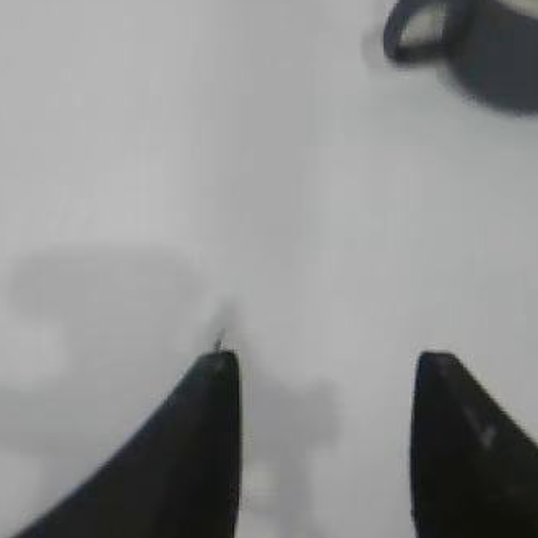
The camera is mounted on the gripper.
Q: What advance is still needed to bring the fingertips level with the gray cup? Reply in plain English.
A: 26.6 cm forward.
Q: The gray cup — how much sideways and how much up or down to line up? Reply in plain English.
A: Roughly 9.6 cm right and 0.2 cm up.
